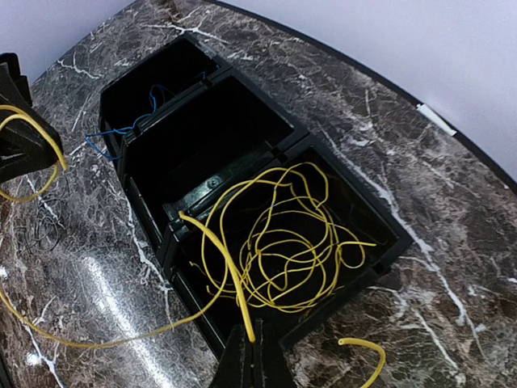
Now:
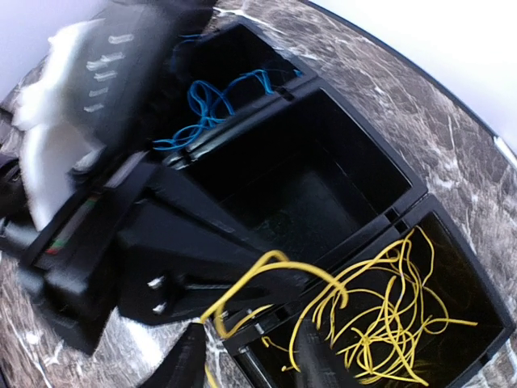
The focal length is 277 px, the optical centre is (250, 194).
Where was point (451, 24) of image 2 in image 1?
[361, 13]
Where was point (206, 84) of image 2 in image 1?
[162, 86]
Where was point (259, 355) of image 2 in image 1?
[188, 276]
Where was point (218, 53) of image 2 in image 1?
[168, 62]
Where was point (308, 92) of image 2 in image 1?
[223, 78]
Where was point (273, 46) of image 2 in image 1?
[204, 51]
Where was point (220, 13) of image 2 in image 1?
[181, 31]
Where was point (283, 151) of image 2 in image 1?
[215, 128]
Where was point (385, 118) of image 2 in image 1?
[305, 97]
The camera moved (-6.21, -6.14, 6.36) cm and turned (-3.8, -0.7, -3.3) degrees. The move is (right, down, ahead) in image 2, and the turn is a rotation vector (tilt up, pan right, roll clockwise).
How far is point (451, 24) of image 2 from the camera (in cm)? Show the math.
Match in image 1: (361, 13)
Lens distortion: too large to triangulate
Estimated depth ≈ 21.8 cm
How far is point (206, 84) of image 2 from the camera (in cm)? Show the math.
Match in image 1: (162, 86)
Lens distortion: too large to triangulate
Estimated depth ≈ 27.6 cm
